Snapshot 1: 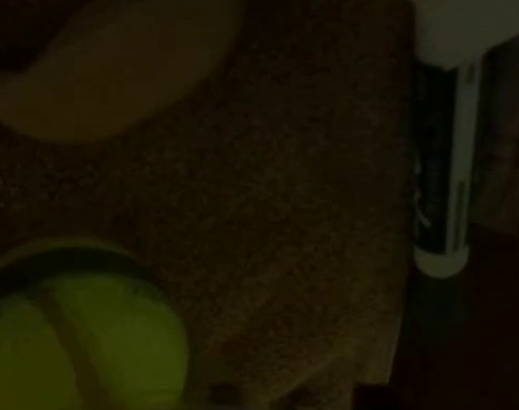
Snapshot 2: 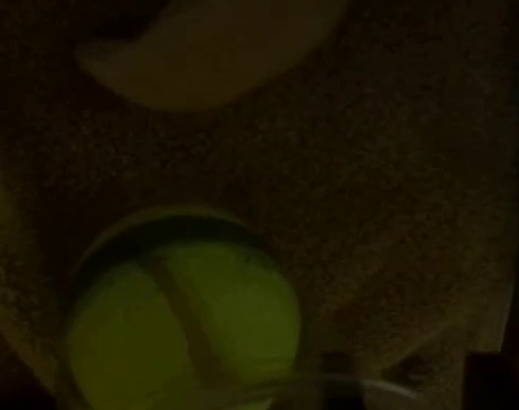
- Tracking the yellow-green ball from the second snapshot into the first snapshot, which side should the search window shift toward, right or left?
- Left.
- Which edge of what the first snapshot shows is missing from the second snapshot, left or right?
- Right.
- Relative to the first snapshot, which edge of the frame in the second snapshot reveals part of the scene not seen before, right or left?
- Left.
